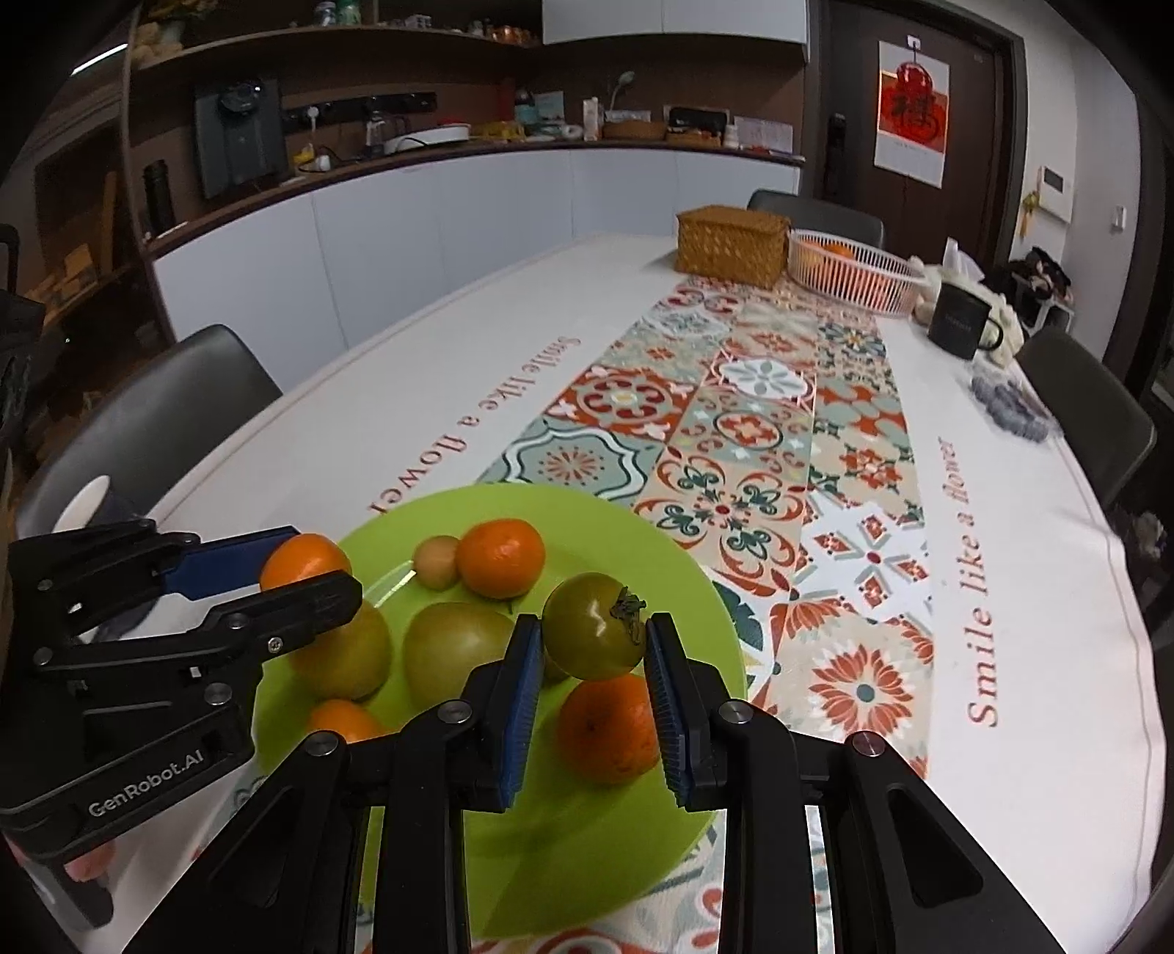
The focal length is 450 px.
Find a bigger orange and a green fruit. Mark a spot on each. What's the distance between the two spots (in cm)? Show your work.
Bigger orange: pixel (499, 555), depth ~ 19.4 cm
Green fruit: pixel (593, 627), depth ~ 11.0 cm
Offset in the image plane ~ 4.2 cm
Depth offset = 19.4 - 11.0 = 8.4 cm
Straight-line distance = sqrt(offset in the image plane**2 + depth offset**2) = sqrt(4.2**2 + 8.4**2) = 9.4 cm
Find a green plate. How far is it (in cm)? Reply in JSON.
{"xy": [577, 849], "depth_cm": 12.6}
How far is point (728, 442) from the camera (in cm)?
30.9
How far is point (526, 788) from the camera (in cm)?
15.0
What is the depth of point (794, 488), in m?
0.276
